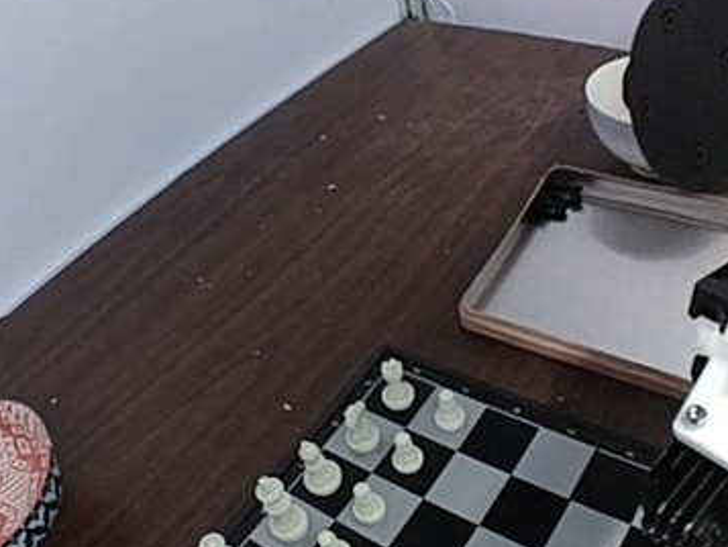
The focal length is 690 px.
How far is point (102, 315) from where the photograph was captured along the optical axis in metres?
0.51

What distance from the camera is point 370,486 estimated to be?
0.33m

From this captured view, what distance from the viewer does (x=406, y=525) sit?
31.4 cm

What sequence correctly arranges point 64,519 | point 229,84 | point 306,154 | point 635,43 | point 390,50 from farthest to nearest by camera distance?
point 390,50
point 229,84
point 306,154
point 64,519
point 635,43

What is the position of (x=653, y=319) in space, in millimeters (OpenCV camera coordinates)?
(177, 28, 395)

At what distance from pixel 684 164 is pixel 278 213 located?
1.374 ft

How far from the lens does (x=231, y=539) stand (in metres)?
0.33

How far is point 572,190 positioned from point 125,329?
1.146 feet

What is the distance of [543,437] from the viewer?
0.34 meters

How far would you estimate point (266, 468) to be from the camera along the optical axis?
37.4 cm

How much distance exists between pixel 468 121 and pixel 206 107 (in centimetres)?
26.7

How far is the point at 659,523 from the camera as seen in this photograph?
0.18 meters

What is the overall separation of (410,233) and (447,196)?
1.94 inches

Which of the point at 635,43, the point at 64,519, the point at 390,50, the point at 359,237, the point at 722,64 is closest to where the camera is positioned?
the point at 722,64

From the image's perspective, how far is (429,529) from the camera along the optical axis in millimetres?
309

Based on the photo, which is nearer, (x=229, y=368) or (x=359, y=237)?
(x=229, y=368)

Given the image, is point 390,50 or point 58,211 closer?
point 58,211

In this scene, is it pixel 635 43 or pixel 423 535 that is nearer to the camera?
pixel 635 43

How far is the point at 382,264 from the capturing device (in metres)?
0.48

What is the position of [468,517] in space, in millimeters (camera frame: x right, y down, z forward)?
(50, 115, 310)

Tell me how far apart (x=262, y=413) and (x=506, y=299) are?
170mm

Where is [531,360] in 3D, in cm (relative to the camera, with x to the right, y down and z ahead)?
(9.8, 5.1, 39.3)

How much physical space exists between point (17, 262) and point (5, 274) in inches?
0.63
